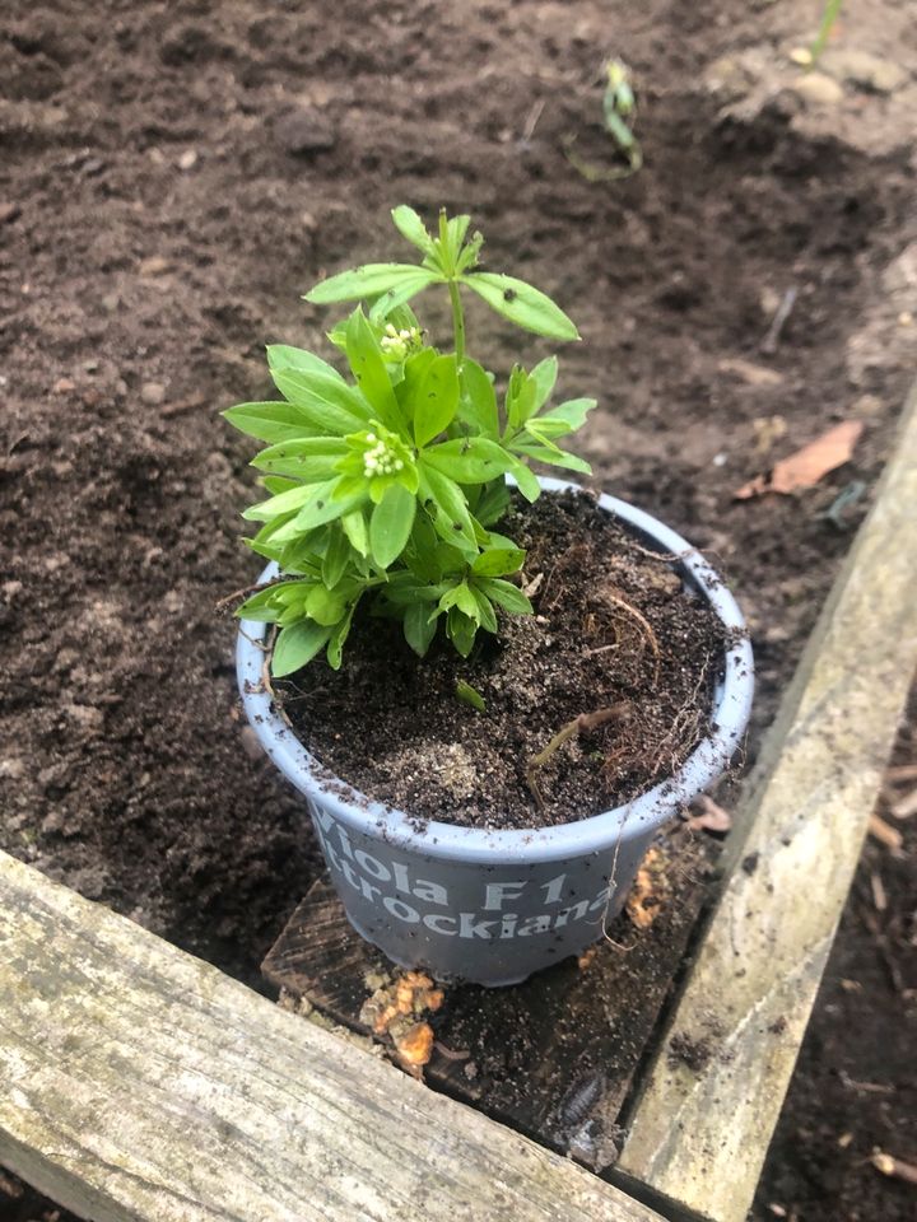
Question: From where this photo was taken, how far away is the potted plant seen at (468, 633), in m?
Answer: 0.275 m

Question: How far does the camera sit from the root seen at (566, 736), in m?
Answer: 0.278 m

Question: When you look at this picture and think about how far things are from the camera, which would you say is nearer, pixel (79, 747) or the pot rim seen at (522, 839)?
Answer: the pot rim seen at (522, 839)

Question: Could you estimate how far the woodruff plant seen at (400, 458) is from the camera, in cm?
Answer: 24.2 cm

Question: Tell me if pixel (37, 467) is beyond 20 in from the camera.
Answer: no

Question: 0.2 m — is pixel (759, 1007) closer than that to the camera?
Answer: no

